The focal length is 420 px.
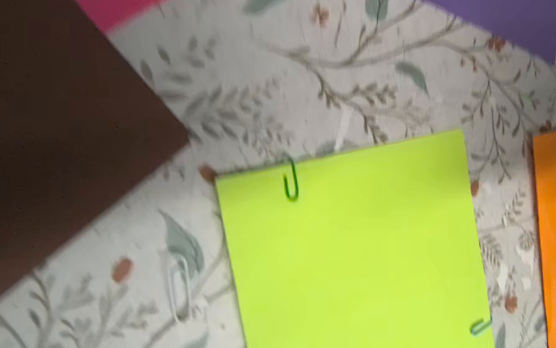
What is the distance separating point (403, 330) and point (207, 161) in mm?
137

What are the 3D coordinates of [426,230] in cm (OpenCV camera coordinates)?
(8.8, 3.1, 23.5)

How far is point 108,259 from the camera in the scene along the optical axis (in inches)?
7.62

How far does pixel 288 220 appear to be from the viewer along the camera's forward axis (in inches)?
8.39

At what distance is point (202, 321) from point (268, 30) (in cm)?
13.0

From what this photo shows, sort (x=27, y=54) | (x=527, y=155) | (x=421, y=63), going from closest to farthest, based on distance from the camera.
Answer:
1. (x=27, y=54)
2. (x=421, y=63)
3. (x=527, y=155)

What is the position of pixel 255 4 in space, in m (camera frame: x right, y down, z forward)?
(-0.008, -0.076, 0.210)

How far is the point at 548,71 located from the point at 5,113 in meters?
0.30

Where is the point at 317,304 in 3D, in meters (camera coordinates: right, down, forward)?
(0.022, 0.062, 0.217)

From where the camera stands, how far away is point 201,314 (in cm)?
20.3

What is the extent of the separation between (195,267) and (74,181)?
0.06m

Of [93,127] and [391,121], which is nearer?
[93,127]

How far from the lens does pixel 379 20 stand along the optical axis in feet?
0.75

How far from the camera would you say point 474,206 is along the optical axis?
24.5 centimetres

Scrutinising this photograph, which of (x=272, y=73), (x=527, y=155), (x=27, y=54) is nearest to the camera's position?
(x=27, y=54)

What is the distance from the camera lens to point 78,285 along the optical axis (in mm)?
191

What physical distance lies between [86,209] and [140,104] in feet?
0.14

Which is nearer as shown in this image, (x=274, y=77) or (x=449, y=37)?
(x=274, y=77)

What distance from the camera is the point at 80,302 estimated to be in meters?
0.19

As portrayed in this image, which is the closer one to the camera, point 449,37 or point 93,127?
point 93,127

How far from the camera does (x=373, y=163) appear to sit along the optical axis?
0.23 m

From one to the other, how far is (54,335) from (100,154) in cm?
6.7

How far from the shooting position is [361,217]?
0.22m
